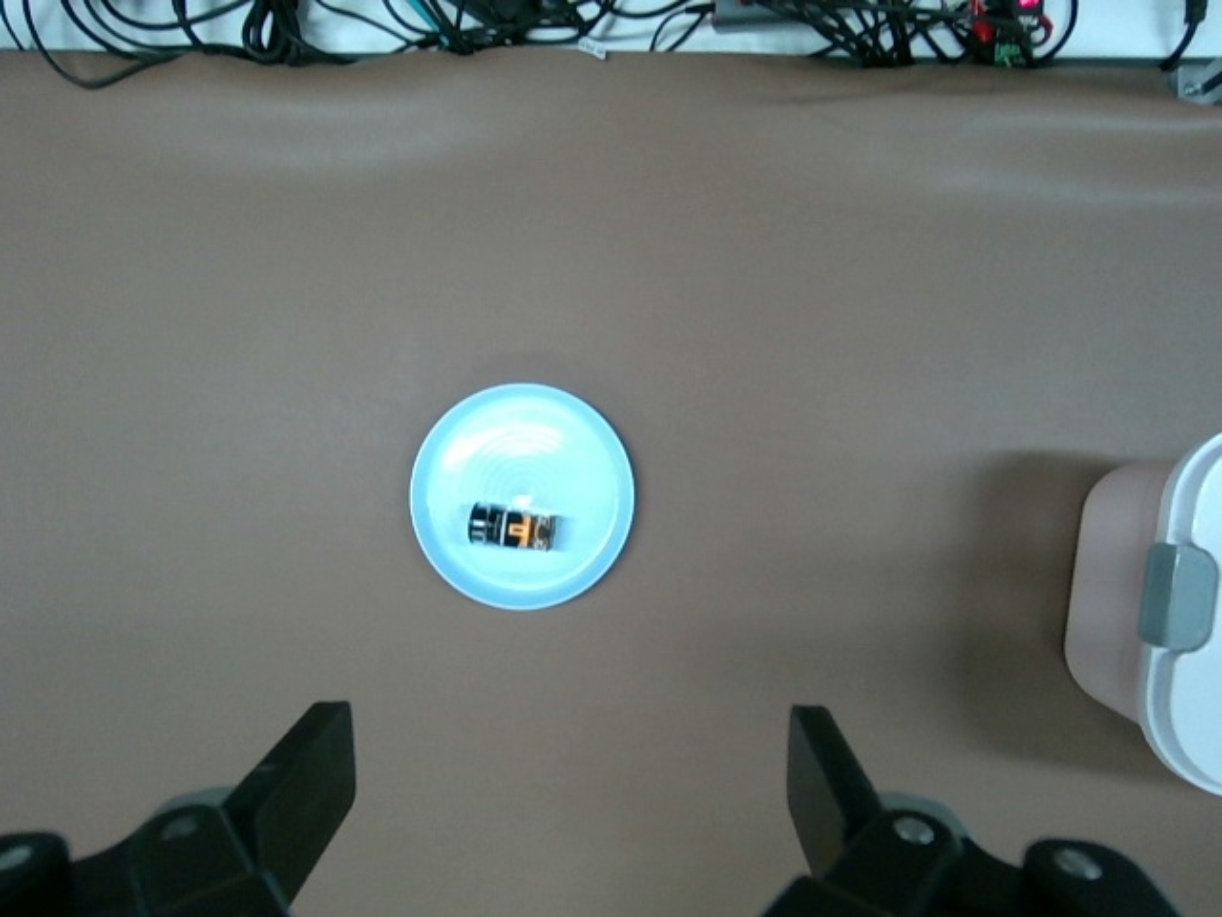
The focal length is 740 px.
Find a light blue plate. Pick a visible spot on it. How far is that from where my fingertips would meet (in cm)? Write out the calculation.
Where the fingertips would meet: pixel (570, 746), depth ≈ 16.4 cm
Light blue plate: pixel (524, 447), depth ≈ 62.7 cm
Ahead = object depth − fingertip depth = 62.7 − 16.4 = 46.3 cm
Right of the fingertips ≈ -6.8 cm
Down from the fingertips ≈ -7.8 cm
Straight-line distance = √(ahead² + right² + down²) = √(46.3² + (-6.8)² + (-7.8)²) = 47.4 cm
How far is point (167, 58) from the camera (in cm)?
64.9
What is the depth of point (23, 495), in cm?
64.4
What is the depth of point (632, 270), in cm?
63.1
